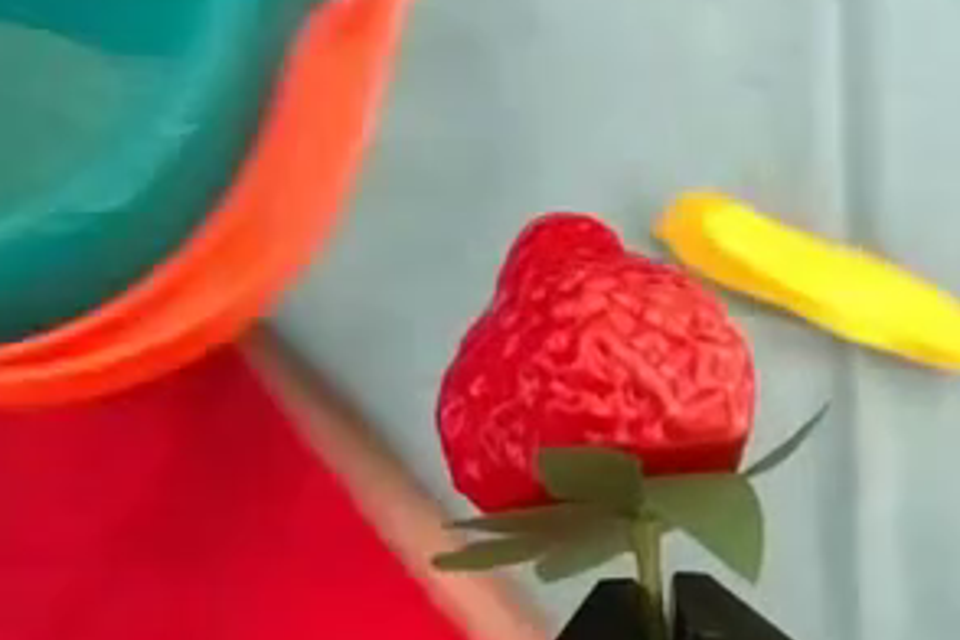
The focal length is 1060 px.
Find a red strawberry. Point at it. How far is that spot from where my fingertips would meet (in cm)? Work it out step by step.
Where the fingertips would meet: at (627, 631), depth ≈ 11.0 cm
Red strawberry: at (602, 364), depth ≈ 10.6 cm
Forward = object depth − fingertip depth = 10.6 − 11.0 = -0.4 cm
Right of the fingertips ≈ -0.3 cm
Down from the fingertips ≈ -2.7 cm
Straight-line distance = √(forward² + right² + down²) = √((-0.4)² + (-0.3)² + (-2.7)²) = 2.7 cm
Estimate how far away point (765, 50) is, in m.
0.214
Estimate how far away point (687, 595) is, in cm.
9.7
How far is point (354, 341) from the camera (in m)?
0.194
